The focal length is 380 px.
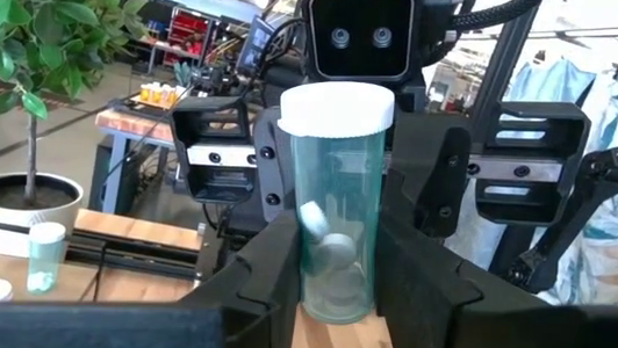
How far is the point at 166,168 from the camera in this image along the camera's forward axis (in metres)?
2.582

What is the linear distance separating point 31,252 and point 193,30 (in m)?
4.451

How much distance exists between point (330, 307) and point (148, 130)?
1.659 metres

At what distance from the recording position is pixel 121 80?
14.712ft

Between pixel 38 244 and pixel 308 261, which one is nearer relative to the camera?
pixel 308 261

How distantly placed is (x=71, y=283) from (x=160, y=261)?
0.298 meters

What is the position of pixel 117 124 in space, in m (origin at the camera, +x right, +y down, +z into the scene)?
(-0.801, -0.207, 1.561)

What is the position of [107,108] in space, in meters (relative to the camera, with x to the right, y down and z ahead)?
(-0.875, -0.285, 1.614)

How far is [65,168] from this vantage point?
8.851 feet

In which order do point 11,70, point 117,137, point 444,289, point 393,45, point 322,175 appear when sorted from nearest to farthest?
point 444,289 → point 322,175 → point 393,45 → point 11,70 → point 117,137

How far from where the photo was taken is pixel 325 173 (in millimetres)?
91

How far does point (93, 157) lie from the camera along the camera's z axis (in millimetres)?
3026

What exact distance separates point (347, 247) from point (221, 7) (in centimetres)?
455.6

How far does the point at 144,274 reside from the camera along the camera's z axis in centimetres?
64.9

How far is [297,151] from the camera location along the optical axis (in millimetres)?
92

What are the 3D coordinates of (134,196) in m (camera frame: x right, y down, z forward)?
(-1.010, 0.130, 2.166)

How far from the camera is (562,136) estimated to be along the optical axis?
0.171 m

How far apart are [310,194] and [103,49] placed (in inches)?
18.27

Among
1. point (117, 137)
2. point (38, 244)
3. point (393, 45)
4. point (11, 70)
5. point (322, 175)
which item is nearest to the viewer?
point (322, 175)

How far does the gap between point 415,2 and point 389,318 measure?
11.8 cm

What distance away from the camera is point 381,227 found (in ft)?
0.311

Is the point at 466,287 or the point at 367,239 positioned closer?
the point at 466,287

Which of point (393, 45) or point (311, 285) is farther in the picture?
point (393, 45)
